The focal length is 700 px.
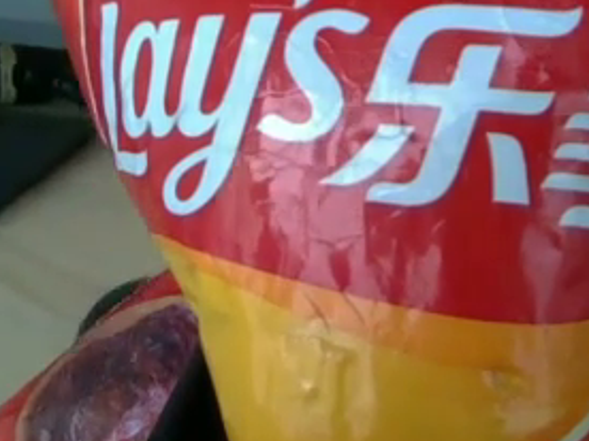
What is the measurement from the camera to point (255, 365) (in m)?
0.06

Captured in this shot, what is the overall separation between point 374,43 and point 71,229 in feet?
1.44

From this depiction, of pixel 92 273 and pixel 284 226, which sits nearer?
pixel 284 226

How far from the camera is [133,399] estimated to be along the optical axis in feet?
0.37

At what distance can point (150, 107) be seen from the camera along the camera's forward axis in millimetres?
70

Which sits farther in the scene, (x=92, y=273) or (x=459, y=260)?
(x=92, y=273)

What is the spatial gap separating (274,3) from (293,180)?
0.051 ft

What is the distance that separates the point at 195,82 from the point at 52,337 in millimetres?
333

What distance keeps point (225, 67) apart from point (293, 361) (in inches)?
1.06

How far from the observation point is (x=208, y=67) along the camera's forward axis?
0.07 m

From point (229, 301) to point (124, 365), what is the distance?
0.199ft

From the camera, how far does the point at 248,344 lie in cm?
6.3

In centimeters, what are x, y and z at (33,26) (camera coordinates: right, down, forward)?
(-16.5, -12.3, 47.5)

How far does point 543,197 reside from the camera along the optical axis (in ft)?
0.19

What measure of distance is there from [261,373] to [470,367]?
18 mm

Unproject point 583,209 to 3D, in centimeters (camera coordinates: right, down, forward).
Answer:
(2.4, -0.1, 5.8)

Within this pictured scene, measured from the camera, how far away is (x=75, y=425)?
0.381ft

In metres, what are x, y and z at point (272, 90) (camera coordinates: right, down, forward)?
(-0.002, -0.011, 0.062)

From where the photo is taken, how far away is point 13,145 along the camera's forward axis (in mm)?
560

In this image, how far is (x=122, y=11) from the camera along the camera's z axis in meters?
0.07
